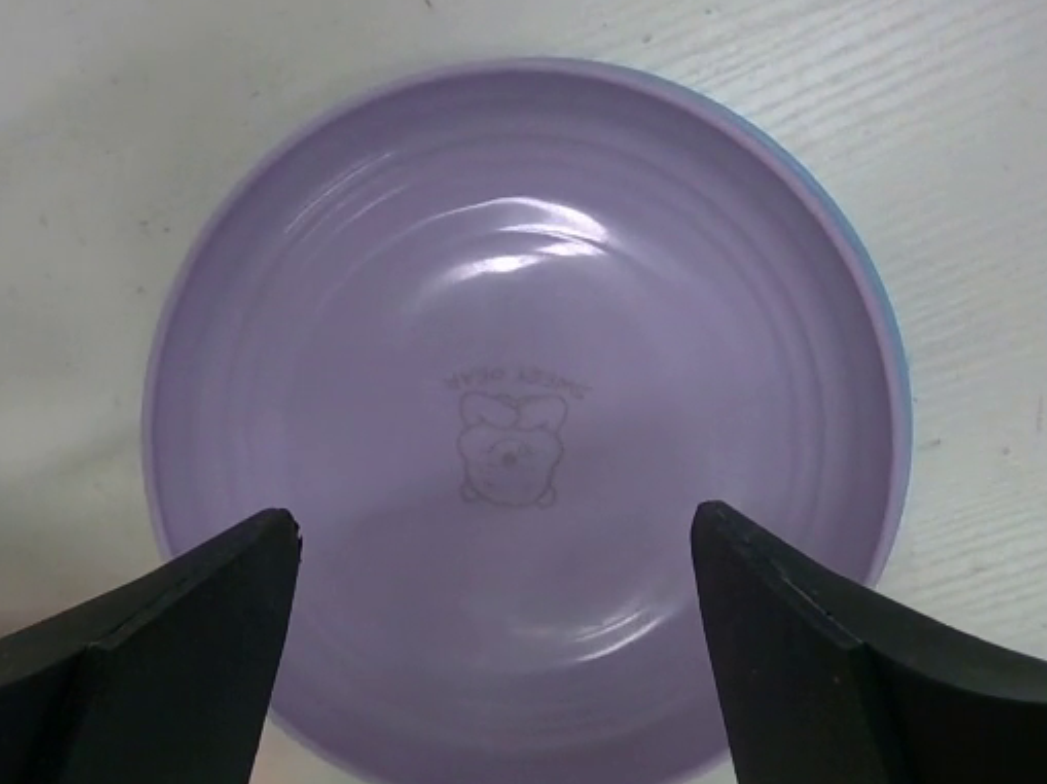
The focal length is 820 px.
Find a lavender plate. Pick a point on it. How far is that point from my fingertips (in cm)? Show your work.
Where the fingertips would meet: pixel (494, 523), depth ≈ 14.9 cm
Lavender plate: pixel (525, 309), depth ≈ 22.0 cm
Ahead = object depth - fingertip depth = 22.0 - 14.9 = 7.1 cm
Right of the fingertips ≈ 0.6 cm
Down from the fingertips ≈ -4.8 cm
Straight-line distance = √(ahead² + right² + down²) = √(7.1² + 0.6² + (-4.8)²) = 8.6 cm
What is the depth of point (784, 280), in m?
0.207
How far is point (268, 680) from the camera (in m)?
0.132
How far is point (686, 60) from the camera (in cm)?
22.6
